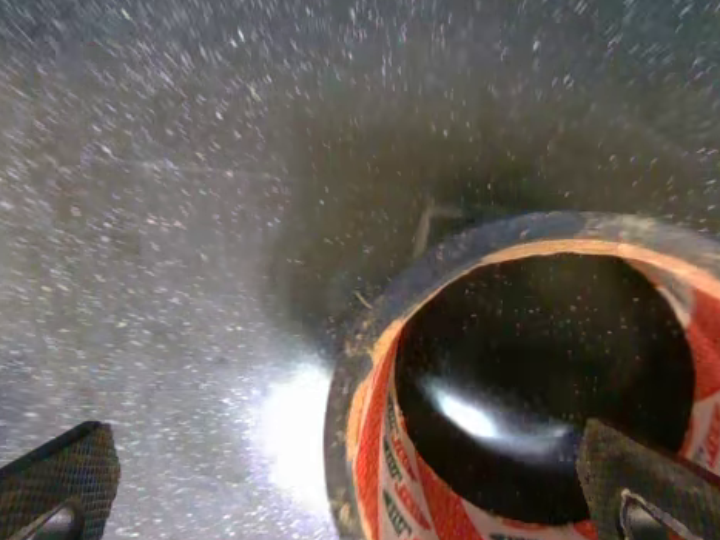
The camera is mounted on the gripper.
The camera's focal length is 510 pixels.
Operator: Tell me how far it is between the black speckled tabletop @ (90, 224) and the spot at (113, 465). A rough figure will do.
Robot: It's about 10 cm.
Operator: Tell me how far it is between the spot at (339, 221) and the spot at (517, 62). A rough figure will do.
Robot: It's about 6 cm.
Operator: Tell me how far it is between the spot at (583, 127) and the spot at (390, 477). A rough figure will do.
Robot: It's about 10 cm.
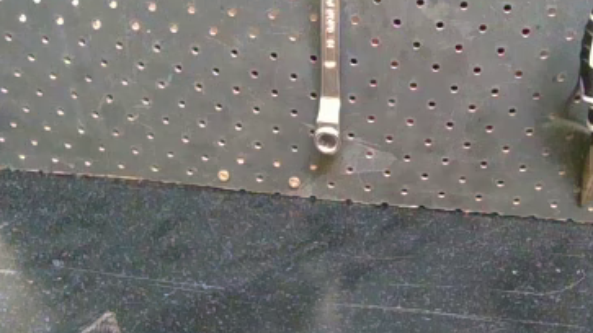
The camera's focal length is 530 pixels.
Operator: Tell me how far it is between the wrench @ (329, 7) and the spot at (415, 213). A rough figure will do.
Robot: It's about 15 cm.
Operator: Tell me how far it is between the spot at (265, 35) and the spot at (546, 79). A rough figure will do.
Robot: It's about 18 cm.
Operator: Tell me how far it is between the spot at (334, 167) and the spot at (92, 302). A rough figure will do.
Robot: It's about 17 cm.
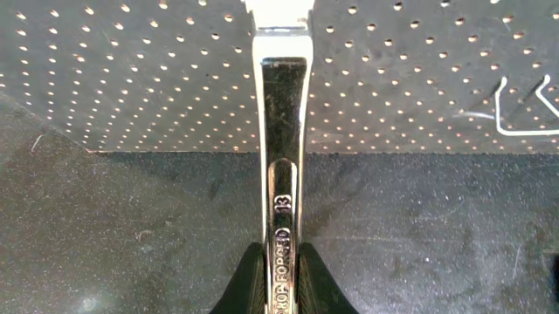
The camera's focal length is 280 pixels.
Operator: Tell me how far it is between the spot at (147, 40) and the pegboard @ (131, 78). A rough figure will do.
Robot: It's about 5 cm.
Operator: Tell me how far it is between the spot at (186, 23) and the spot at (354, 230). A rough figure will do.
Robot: It's about 24 cm.
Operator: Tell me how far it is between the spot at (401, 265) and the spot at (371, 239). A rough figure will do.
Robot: It's about 4 cm.
